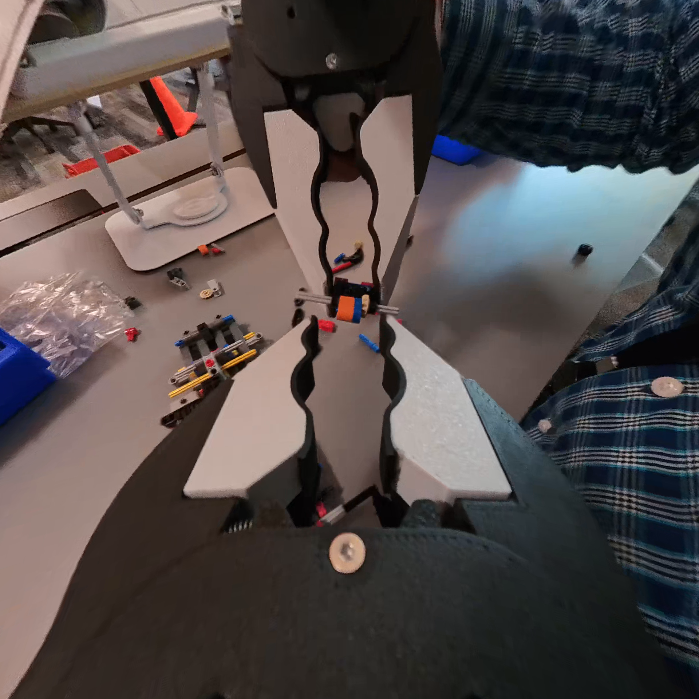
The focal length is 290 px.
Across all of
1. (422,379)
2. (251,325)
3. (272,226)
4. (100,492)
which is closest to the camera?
(422,379)

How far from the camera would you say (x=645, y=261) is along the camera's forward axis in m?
1.056

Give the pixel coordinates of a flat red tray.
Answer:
(119, 155)

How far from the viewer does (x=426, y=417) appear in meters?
0.080

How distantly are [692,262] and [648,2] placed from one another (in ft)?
0.573

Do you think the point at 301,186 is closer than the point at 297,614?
No

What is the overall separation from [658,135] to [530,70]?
123mm

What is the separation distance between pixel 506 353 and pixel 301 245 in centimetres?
19.4

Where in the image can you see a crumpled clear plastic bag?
(60, 318)

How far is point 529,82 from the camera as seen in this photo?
201 mm

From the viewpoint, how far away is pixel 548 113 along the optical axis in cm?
21.9

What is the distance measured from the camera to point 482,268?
1.021ft

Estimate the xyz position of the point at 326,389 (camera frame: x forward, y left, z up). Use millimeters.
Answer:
(242, 19, -33)

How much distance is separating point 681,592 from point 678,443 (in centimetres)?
5.7

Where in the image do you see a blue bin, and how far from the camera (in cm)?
(18, 374), 22.7 cm

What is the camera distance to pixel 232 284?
324mm

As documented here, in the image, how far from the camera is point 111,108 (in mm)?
3225

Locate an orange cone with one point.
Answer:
[172,109]

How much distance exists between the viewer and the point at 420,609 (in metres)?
0.043

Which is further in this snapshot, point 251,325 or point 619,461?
point 251,325

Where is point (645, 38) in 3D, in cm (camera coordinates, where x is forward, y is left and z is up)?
(19.1, -19.2, 20.2)
